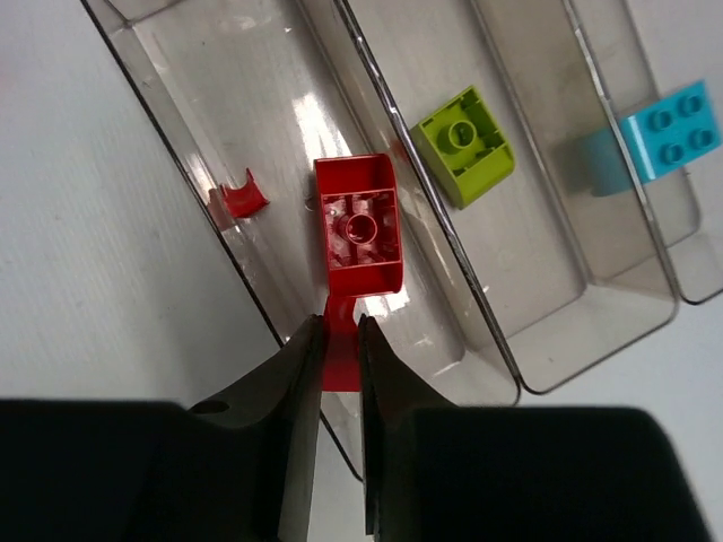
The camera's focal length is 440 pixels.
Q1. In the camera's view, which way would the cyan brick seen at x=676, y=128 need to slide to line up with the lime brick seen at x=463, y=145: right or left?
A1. left

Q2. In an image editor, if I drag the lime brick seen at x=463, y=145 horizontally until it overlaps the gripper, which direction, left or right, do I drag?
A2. left

